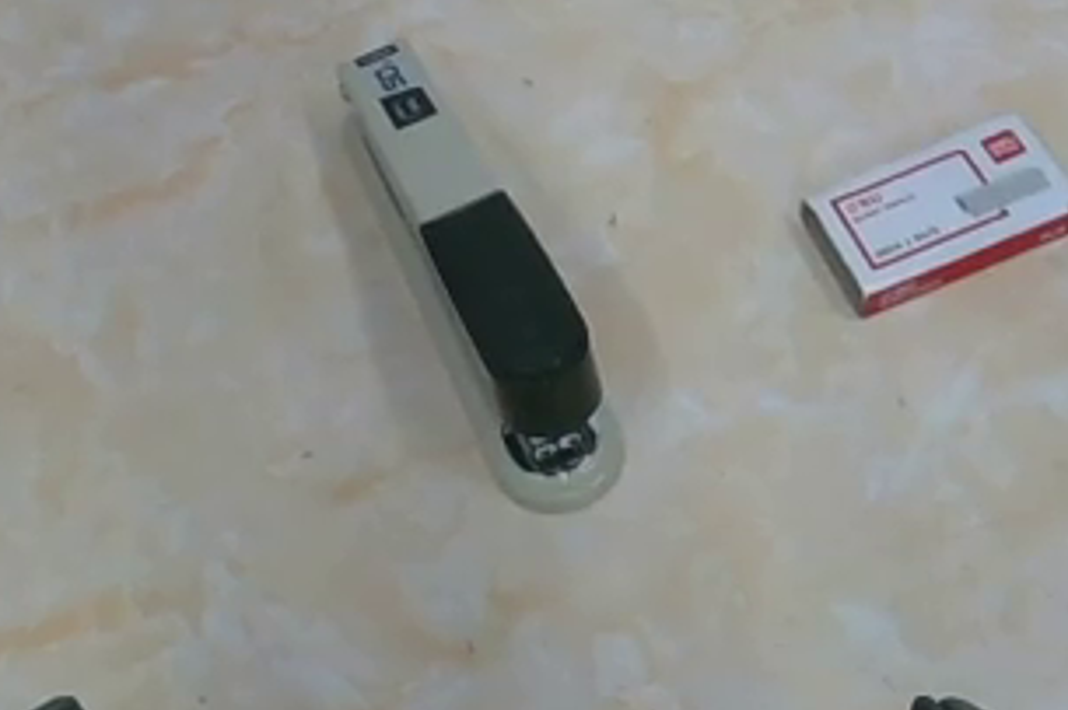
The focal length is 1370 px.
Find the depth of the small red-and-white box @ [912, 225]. approximately 38.6 centimetres
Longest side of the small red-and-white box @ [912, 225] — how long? approximately 7.1 centimetres
